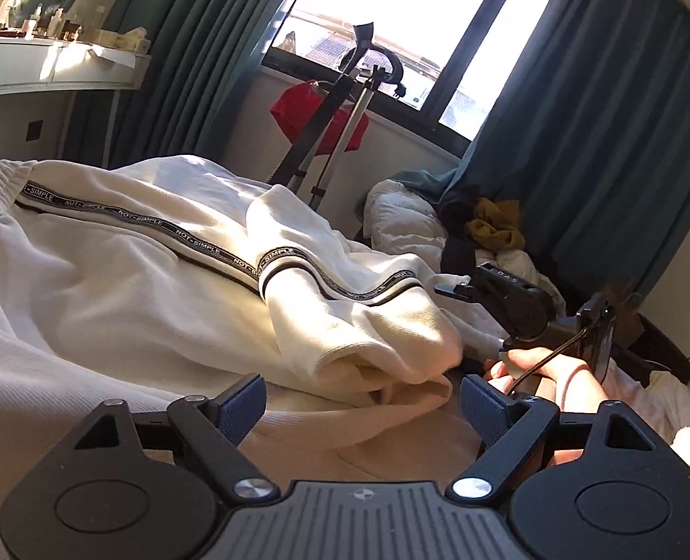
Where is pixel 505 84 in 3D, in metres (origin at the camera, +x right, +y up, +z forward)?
(0.650, 0.816, 1.288)

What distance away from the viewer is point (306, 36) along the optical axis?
59.20 inches

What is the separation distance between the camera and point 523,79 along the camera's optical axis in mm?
1274

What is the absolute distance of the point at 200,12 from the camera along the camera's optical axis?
4.120 feet

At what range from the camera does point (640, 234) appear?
5.208ft

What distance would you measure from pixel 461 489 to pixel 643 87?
7.133 feet

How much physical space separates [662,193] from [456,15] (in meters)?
1.464

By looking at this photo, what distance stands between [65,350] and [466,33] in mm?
1927

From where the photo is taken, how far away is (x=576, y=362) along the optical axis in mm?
261

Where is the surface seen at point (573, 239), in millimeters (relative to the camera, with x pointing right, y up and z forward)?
(1160, 219, 1642)

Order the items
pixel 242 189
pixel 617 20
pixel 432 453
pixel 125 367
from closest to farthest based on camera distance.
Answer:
pixel 125 367 < pixel 432 453 < pixel 242 189 < pixel 617 20

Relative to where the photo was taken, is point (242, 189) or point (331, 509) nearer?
point (331, 509)

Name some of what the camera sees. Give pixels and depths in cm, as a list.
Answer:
- lettered side tape [170,242]: 27.2 cm

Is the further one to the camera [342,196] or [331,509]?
[342,196]

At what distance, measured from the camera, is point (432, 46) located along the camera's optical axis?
152.1 centimetres

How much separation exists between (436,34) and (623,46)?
976mm

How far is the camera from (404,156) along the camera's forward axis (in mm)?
1575

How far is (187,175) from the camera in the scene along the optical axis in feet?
1.508
